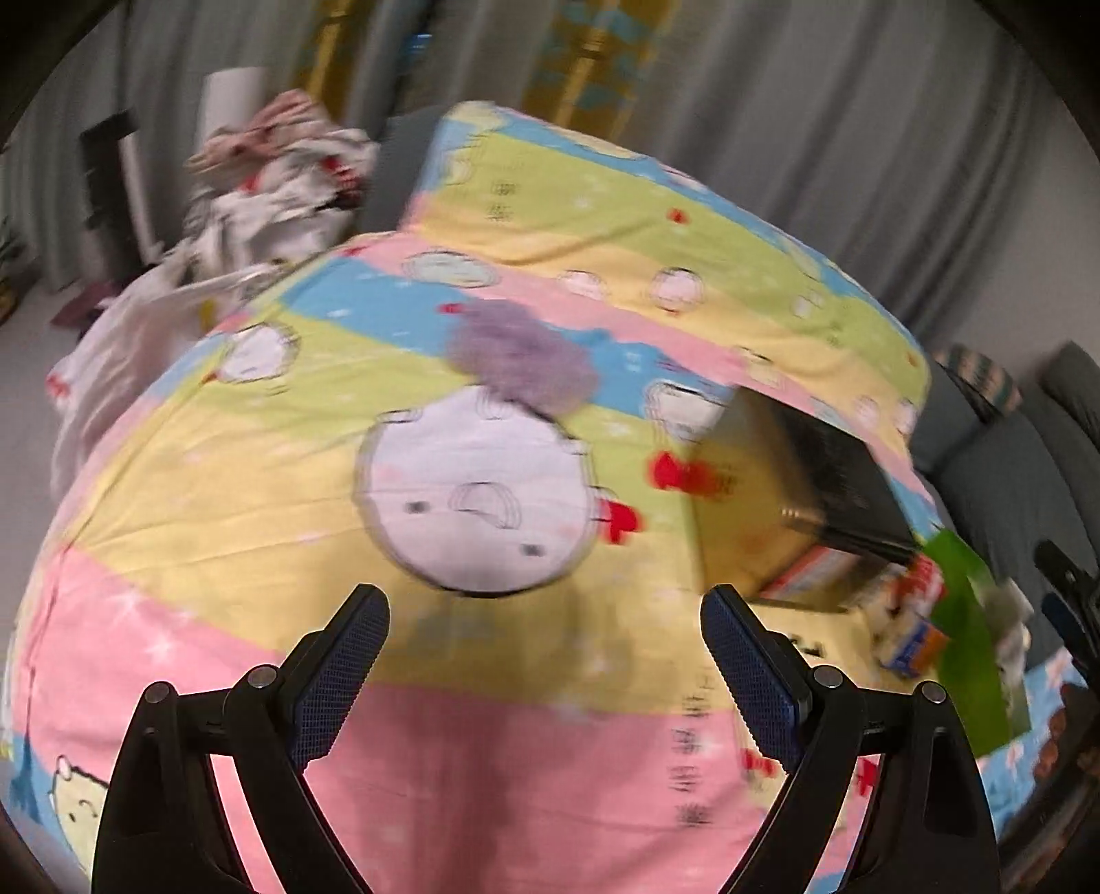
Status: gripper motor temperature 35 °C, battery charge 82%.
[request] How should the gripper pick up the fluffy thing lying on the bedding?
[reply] Pinch it gently from above
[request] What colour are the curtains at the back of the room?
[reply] Grey
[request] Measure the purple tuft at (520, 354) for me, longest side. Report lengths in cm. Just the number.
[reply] 11.6
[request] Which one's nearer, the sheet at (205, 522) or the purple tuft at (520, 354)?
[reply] sheet
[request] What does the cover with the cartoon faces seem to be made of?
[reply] Fabric
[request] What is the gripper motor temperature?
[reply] 35 °C
